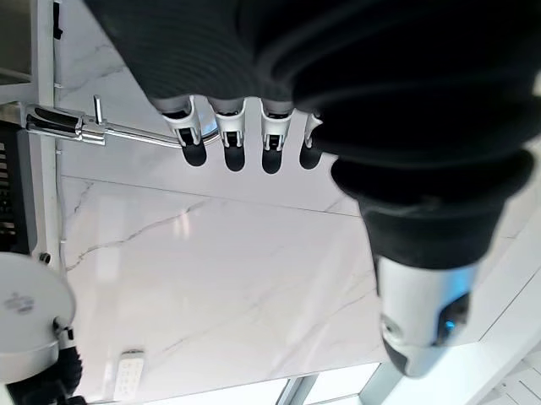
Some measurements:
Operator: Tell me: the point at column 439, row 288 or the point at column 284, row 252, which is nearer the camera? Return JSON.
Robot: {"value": "point at column 439, row 288"}
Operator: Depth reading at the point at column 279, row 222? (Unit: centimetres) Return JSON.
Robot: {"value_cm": 73.1}
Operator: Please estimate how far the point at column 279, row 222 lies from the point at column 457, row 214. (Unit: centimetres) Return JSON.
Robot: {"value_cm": 67.5}
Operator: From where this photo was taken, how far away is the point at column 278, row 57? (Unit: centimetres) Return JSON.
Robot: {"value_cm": 6.1}
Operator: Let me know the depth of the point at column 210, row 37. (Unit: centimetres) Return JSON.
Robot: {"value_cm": 6.3}
